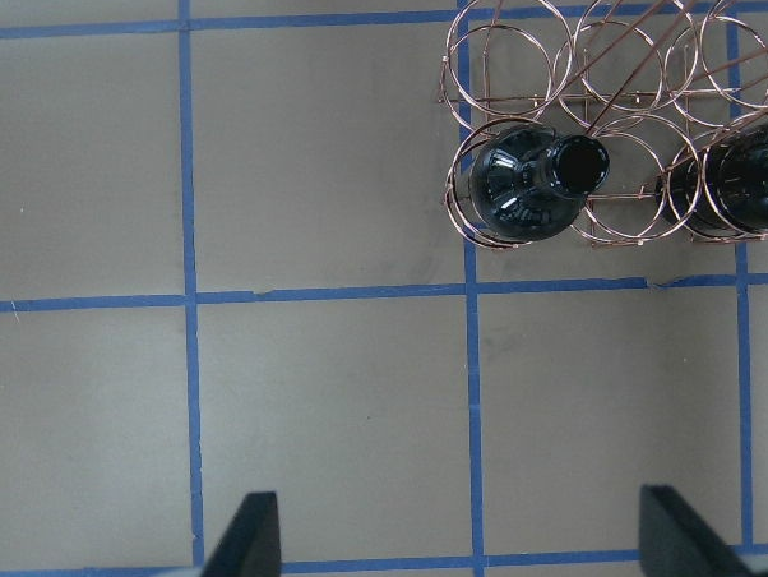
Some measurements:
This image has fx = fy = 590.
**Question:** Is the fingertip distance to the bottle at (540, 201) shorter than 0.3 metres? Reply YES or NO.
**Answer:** YES

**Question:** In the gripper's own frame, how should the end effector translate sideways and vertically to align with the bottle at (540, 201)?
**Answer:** right: 0.060 metres; up: 0.084 metres

